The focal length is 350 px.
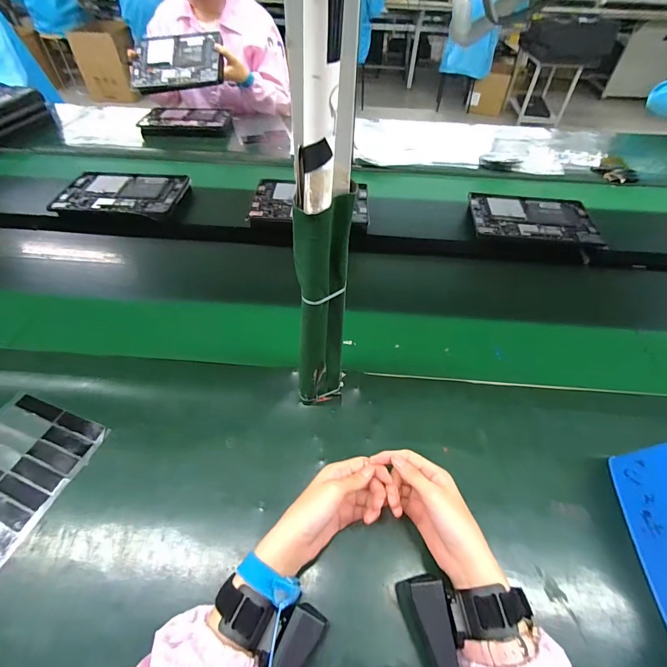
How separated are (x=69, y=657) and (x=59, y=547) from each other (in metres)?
0.102

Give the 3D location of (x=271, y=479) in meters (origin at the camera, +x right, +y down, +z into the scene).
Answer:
(-0.075, 0.176, 0.422)

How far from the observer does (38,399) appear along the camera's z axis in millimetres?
484

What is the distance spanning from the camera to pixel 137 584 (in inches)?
14.18

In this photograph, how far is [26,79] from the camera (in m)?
1.071

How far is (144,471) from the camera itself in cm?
42.6

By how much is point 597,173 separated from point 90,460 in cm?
120.2

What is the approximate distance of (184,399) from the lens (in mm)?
482

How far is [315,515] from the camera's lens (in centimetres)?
34.2

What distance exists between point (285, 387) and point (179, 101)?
1.169 metres

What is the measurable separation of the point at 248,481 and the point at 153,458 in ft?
0.406

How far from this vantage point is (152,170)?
1.031 meters

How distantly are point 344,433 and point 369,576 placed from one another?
155 mm

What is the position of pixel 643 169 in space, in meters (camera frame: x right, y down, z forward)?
(1.008, -0.533, 1.143)

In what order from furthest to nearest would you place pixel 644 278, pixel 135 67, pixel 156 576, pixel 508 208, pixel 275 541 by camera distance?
1. pixel 135 67
2. pixel 508 208
3. pixel 644 278
4. pixel 156 576
5. pixel 275 541

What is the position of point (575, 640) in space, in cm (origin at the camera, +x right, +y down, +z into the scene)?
(23.2, 29.5, 33.7)

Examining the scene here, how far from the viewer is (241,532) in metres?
0.387

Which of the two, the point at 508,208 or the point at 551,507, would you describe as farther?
the point at 508,208

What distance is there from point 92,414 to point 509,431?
56.2 cm

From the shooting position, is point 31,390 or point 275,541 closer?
point 275,541

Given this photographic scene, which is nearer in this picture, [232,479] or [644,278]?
[232,479]

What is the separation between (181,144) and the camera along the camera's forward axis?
101.3 cm

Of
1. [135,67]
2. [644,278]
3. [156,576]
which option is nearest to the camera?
[156,576]
